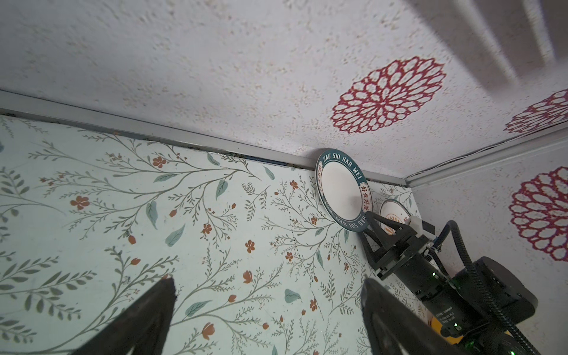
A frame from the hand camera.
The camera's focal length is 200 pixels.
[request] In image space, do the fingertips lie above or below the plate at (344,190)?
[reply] Below.
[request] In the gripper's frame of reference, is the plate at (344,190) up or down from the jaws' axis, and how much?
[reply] 15.0 cm down.
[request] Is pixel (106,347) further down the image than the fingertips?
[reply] Yes.
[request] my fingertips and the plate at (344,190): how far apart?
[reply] Approximately 41.7 cm.
